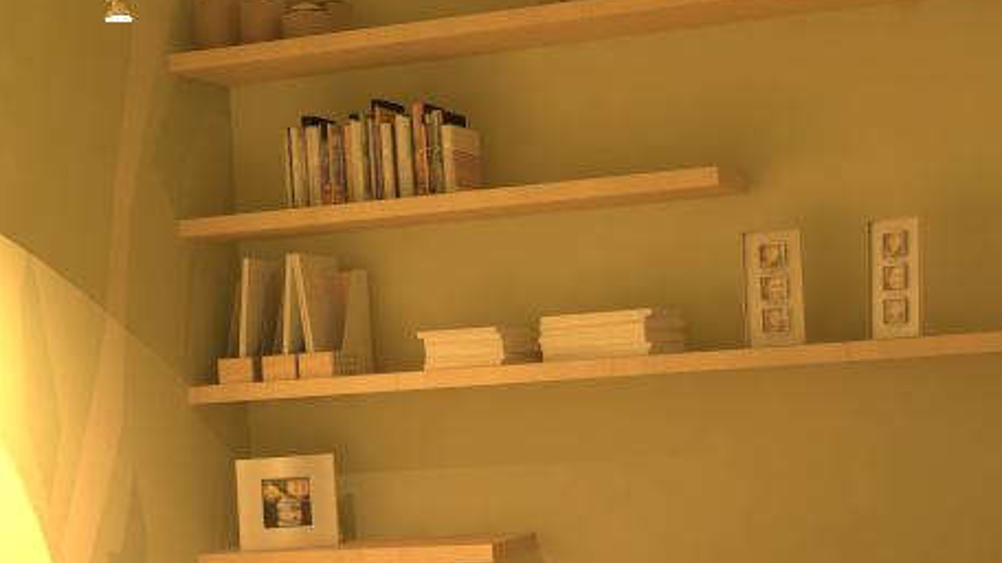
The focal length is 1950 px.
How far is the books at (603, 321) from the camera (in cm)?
447.7
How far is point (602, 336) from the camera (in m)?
4.449
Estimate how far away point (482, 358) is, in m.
4.564
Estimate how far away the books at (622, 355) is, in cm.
446.0
